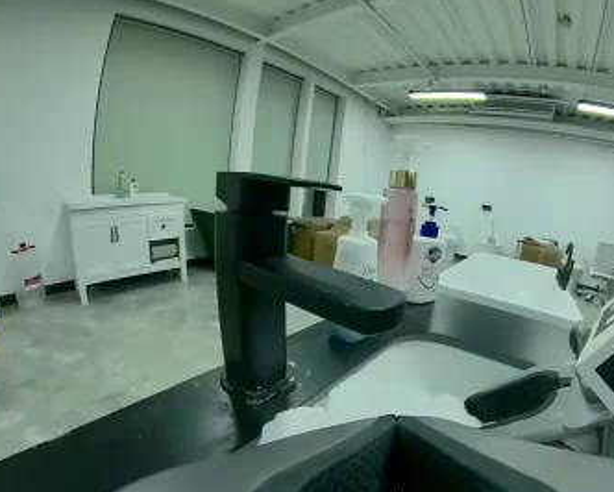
Give me the difference in range between the spot at (515, 211) and the spot at (191, 385), the first being farther. Use m.
=> 3.70
I need the depth offset of the spot at (354, 52) relative to the spot at (165, 98), please. Use m.
=> 0.66
How far apart are the spot at (354, 52) and the spot at (368, 117) in real space, point to point, in m?
=> 1.65
What's the depth to the spot at (368, 117), in m?
=> 5.09
Given the spot at (380, 58) and the spot at (589, 102), return the one farther from the camera.
=> spot at (380, 58)
